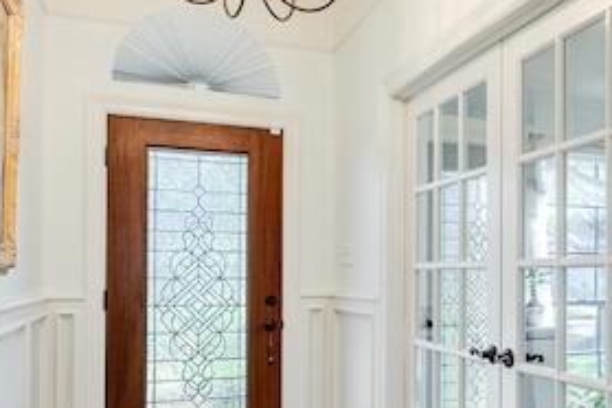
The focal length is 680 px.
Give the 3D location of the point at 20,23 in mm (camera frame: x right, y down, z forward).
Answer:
(-913, -584, 2561)

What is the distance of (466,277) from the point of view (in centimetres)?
240

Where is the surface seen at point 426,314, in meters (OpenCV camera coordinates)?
(0.50, 0.46, 2.73)

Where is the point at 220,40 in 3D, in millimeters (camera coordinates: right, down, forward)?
(-409, -832, 3780)

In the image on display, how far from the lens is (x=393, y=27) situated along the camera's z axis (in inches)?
116

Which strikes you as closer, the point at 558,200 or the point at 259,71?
the point at 558,200

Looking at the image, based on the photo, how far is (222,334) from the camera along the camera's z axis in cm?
358

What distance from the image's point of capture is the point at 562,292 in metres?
1.77

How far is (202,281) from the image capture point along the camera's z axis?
11.8ft

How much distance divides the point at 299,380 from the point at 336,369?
0.21 meters

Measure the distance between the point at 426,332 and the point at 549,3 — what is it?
4.57ft

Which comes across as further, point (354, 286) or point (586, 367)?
point (354, 286)

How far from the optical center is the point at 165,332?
3.53 m

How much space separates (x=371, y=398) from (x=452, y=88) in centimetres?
143

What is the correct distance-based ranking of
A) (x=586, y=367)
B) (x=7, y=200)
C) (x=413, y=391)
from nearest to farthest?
(x=586, y=367) → (x=7, y=200) → (x=413, y=391)

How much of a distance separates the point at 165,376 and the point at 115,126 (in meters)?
1.24

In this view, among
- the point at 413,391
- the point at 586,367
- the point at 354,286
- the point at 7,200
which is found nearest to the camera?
the point at 586,367

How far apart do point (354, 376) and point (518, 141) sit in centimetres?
170

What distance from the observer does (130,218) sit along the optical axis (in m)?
3.53

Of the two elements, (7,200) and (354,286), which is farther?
(354,286)

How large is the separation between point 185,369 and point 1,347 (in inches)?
54.1

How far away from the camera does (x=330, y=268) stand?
3.67 meters

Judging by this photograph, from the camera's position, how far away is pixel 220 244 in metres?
3.62
